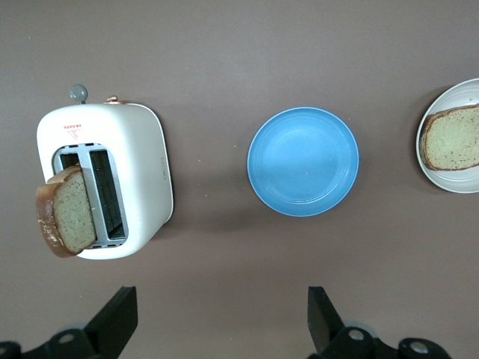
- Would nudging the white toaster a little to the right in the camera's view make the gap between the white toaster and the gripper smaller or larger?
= smaller
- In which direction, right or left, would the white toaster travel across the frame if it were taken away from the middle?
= left
